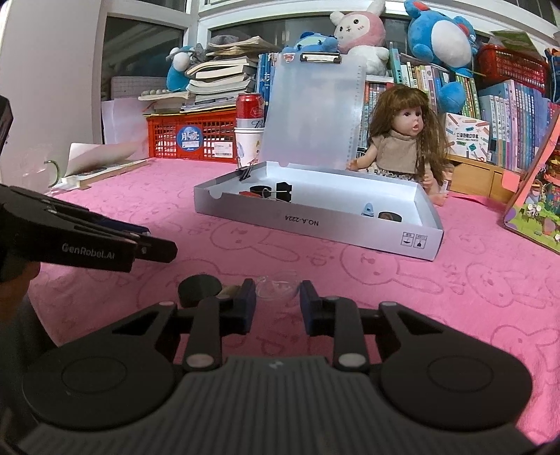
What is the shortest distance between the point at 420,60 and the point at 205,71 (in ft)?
1.84

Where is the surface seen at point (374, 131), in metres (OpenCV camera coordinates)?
(0.198, -0.188, 0.483)

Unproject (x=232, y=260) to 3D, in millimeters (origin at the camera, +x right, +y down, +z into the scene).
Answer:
(-40, 33, 233)

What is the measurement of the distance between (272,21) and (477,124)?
0.74 meters

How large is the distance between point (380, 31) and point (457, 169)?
0.41m

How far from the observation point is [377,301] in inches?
7.21

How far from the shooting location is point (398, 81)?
50.1 centimetres

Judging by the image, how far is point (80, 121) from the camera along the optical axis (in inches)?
20.39

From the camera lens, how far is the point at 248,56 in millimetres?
572

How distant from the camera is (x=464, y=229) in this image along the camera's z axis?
12.53 inches

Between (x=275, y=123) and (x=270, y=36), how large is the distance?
47.0 cm

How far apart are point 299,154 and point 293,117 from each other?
0.09m

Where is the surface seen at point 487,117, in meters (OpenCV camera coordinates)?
(0.497, -0.250, 0.427)

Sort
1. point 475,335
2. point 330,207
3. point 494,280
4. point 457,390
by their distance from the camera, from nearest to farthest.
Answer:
point 457,390 → point 475,335 → point 494,280 → point 330,207

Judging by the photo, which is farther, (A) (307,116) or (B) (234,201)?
(A) (307,116)

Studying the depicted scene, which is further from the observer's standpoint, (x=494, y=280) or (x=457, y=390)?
(x=494, y=280)

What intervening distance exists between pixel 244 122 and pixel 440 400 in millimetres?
593

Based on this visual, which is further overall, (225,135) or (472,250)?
(225,135)

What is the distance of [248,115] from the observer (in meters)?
0.55

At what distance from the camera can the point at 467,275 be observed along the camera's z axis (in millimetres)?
210

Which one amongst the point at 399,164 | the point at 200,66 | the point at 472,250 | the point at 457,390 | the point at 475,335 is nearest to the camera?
the point at 457,390

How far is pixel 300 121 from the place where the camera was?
1.826ft

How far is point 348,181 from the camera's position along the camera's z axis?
45.4 centimetres
